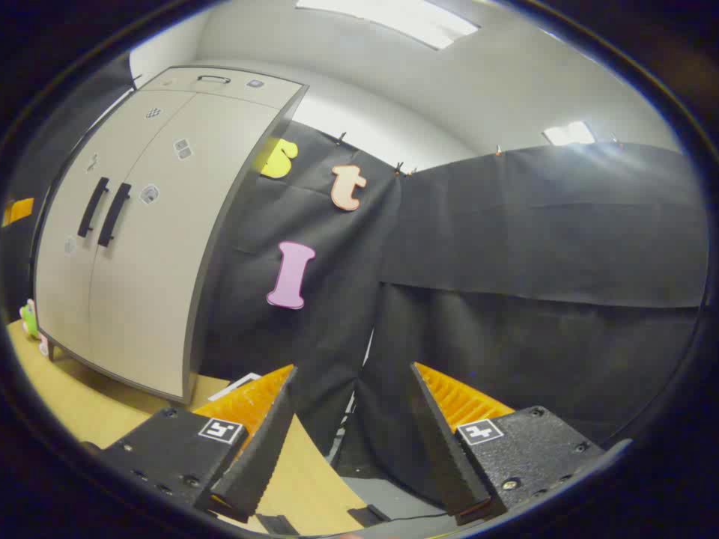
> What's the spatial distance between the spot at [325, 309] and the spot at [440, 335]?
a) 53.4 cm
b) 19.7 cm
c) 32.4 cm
a
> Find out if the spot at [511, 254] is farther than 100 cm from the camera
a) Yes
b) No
b
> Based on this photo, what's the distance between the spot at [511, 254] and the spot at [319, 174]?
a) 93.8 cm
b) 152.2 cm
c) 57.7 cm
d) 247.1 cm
a
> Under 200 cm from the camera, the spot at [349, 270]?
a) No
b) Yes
b
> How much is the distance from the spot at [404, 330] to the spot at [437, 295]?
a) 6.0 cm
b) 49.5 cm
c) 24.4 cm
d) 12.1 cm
c
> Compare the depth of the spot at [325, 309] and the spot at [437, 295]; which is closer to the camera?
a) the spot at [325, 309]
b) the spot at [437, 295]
b
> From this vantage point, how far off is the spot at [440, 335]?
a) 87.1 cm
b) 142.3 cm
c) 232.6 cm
a
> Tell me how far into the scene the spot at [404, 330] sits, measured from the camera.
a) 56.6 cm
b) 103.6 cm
b
